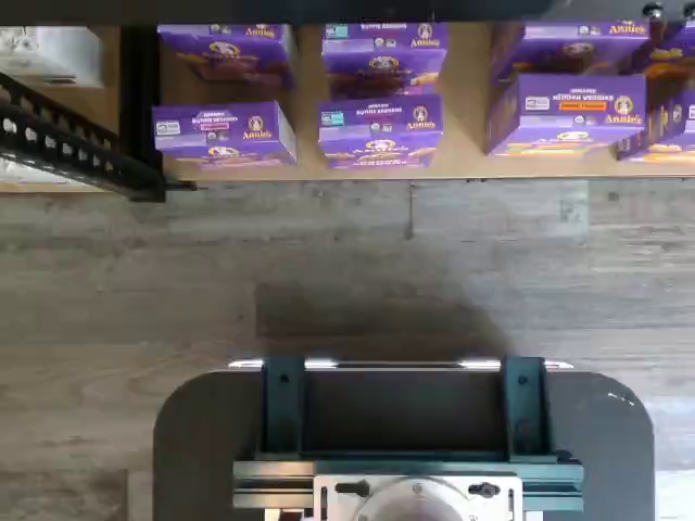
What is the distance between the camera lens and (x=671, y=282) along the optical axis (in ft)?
3.243

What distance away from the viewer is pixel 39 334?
1.018 m

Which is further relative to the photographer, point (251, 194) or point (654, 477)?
point (251, 194)

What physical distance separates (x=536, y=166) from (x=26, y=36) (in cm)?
66.3

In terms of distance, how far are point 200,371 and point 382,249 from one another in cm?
33.9

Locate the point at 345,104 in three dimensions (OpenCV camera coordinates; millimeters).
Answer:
(-12, -185, 722)

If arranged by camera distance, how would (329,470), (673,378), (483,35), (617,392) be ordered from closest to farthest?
1. (329,470)
2. (617,392)
3. (483,35)
4. (673,378)

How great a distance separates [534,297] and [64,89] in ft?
2.425

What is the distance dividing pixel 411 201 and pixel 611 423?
1.504ft

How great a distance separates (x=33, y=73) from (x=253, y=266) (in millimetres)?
389

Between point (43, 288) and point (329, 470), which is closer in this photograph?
point (329, 470)

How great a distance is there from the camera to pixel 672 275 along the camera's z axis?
0.988 metres

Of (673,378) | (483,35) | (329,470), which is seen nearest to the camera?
(329,470)

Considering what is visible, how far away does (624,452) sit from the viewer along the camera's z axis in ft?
2.177

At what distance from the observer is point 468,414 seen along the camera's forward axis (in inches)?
26.23

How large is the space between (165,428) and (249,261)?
1.241 ft

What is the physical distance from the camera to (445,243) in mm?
997

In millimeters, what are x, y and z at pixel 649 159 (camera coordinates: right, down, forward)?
(392, -151, 881)

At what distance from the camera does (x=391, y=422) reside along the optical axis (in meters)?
0.669

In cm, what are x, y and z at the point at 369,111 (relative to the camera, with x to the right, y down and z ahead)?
(1.4, -17.7, 72.1)

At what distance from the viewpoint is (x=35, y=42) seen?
0.745 meters

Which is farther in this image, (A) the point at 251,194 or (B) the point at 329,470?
(A) the point at 251,194

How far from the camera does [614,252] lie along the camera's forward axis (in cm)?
99.0
